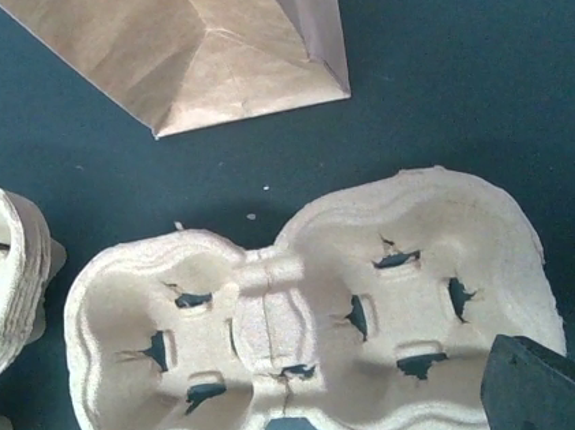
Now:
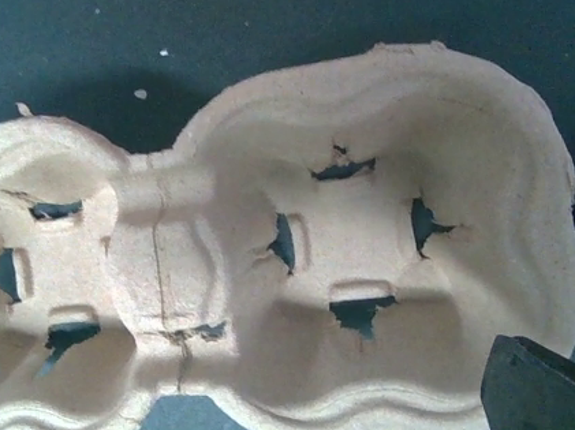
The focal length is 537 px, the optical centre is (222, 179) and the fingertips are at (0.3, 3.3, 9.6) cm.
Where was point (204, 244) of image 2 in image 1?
[297, 307]
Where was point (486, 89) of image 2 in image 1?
[473, 192]
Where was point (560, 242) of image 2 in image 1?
[537, 289]
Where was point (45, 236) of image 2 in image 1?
[186, 320]
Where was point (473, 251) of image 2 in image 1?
[486, 306]
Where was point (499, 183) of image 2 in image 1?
[493, 254]
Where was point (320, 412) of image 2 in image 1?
[386, 427]
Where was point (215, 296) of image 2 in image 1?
[306, 343]
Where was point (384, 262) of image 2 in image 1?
[434, 326]
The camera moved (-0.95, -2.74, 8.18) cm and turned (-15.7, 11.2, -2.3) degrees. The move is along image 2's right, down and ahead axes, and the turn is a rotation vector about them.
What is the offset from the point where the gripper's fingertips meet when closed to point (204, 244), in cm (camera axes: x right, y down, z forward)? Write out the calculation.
Match in image 1: (297, 307)
Lens distortion: small
With the camera's turn undone = (297, 307) rotated by (15.7, -11.2, 2.3) degrees = (188, 157)
Parallax in y = 157 - 244 = -87 px
Pixels from centre = 157 - 179 = -22 px
Depth = (focal length * move down - pixels from centre * move ahead) / parallax = (537 * (-2.74) - (-22) * 8.18) / (-87) = (-1471.38 - (-179.96)) / (-87) = -1291.42 / (-87) = 14.8 cm
Right of the camera = (x - centre x) * depth / focal length = (204 - 222) * 14.8 / 537 = -0.5 cm
Down from the camera = (y - centre y) * depth / focal length = (244 - 179) * 14.8 / 537 = 1.8 cm
From the fingertips = (right, down, depth) - fingertips = (-0.5, 1.8, 14.8) - (0.3, 3.3, 9.6) = (-0.8, -1.5, 5.2) cm
Between the fingers? no
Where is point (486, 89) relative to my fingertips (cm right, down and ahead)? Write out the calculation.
Match in image 1: (473, 192)
Lens distortion: small
With the camera's turn undone = (473, 192) rotated by (15.7, -11.2, 2.3) degrees = (361, 54)
Parallax in x = 361 - 486 = -125 px
Pixels from centre = 361 - 222 = 139 px
Depth = (focal length * move right - pixels from centre * move ahead) / parallax = (537 * (-0.95) - 139 * 8.18) / (-125) = (-510.15 - 1137.02) / (-125) = -1647.17 / (-125) = 13.2 cm
Right of the camera = (x - centre x) * depth / focal length = (486 - 222) * 13.2 / 537 = 6.5 cm
Down from the camera = (y - centre y) * depth / focal length = (89 - 179) * 13.2 / 537 = -2.2 cm
From the fingertips = (right, down, depth) - fingertips = (6.5, -2.2, 13.2) - (0.3, 3.3, 9.6) = (6.2, -5.5, 3.6) cm
Between the fingers? no
